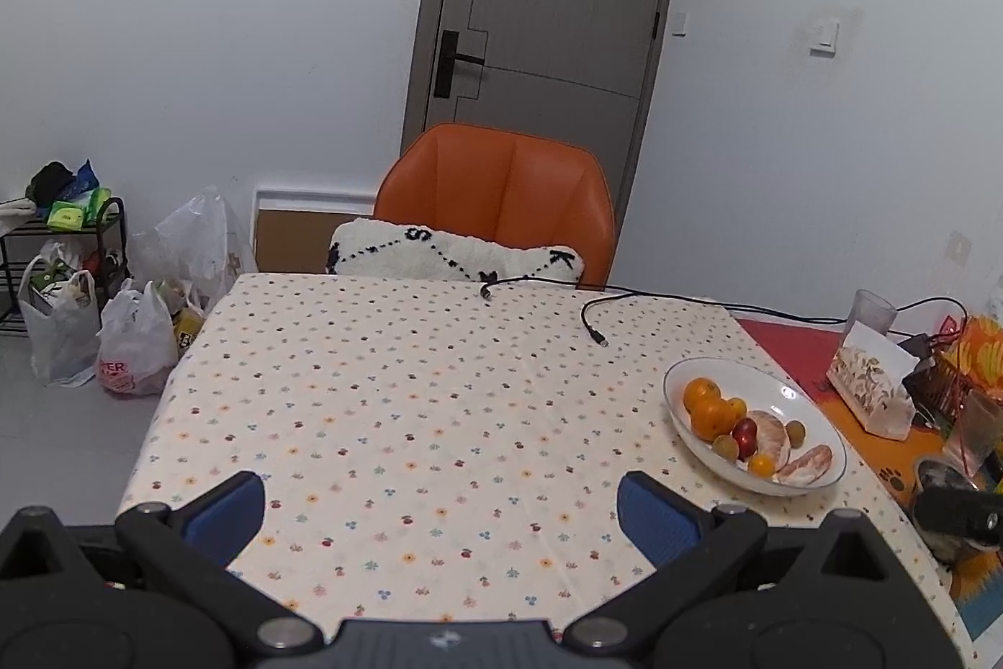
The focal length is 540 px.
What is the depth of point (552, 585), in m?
0.314
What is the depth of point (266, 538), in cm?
31.5
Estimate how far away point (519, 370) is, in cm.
53.8
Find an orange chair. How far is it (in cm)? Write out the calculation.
Location: (500, 192)
Edge pixels: (399, 157), (616, 227)
Apparent size = √((616 - 399)² + (227 - 157)²) = 228 px
Real size ≈ 45.3 cm
Distance = focal length · real size / apparent size = 540 · 45.3 / 228 = 107.3 cm
